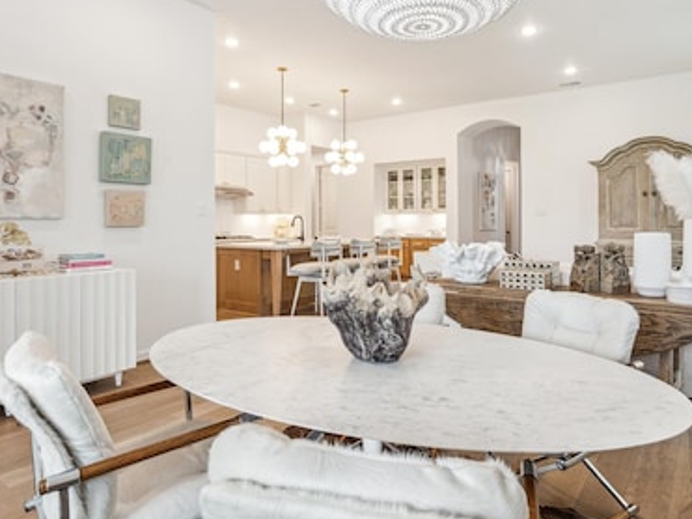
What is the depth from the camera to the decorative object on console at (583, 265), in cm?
308.2
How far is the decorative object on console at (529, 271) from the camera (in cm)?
312.1
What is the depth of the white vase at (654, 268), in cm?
282.8
